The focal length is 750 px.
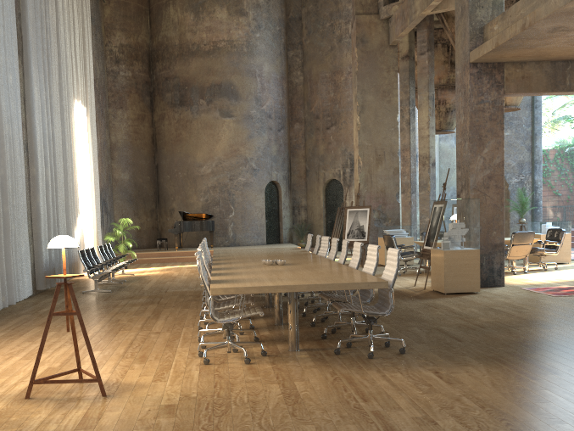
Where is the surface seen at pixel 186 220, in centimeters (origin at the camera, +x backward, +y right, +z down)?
(-2539, -345, 17)

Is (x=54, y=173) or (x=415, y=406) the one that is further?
(x=54, y=173)

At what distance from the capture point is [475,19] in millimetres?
13160

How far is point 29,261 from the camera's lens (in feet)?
43.7

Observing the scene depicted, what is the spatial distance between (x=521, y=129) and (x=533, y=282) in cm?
725

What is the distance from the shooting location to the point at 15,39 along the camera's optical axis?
43.8 feet

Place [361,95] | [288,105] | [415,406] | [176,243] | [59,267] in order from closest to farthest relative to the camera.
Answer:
[415,406] → [59,267] → [361,95] → [176,243] → [288,105]

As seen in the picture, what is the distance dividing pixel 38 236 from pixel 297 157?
15.2m

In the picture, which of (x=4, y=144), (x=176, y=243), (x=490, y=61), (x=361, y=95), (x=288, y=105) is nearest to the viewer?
(x=4, y=144)

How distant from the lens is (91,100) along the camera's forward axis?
69.4 feet

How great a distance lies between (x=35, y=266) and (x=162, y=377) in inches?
346

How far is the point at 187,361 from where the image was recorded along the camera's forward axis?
281 inches

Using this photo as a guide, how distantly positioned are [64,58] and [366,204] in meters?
8.42

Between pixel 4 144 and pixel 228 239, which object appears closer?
pixel 4 144

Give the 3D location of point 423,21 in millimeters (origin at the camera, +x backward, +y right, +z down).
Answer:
(-19345, 3392, -4803)

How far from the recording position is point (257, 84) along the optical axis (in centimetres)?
2656

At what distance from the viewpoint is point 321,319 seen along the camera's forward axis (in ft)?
31.1

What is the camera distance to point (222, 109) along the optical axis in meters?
26.1

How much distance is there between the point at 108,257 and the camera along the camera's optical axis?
17390 mm

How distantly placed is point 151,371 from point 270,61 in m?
21.4

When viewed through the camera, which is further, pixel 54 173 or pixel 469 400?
pixel 54 173

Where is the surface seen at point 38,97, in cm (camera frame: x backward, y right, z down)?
(-1470, -488, -231)

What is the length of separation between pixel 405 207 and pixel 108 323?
12785mm
